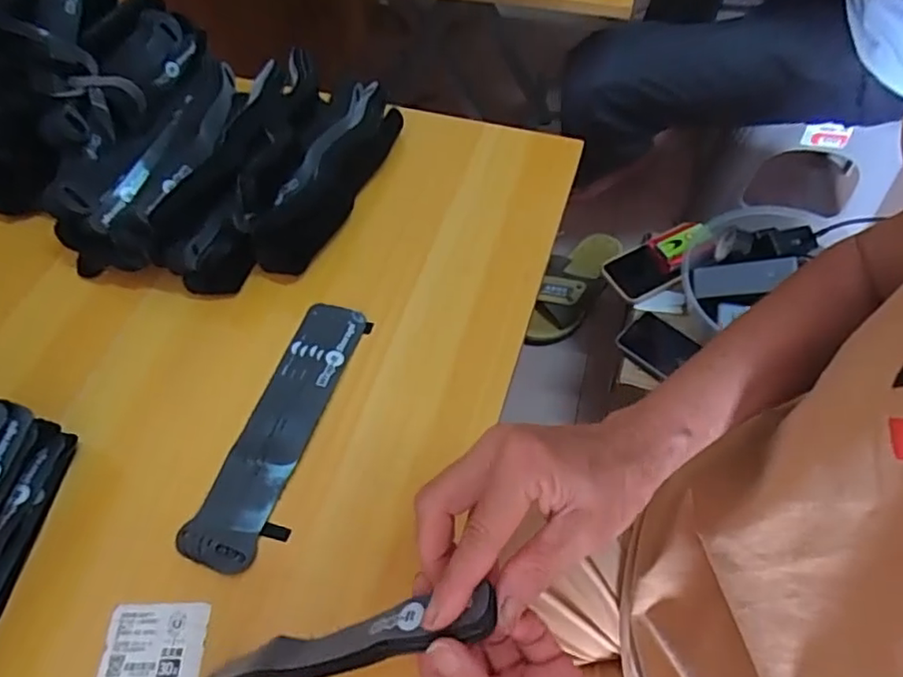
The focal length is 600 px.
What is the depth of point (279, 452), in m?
0.412
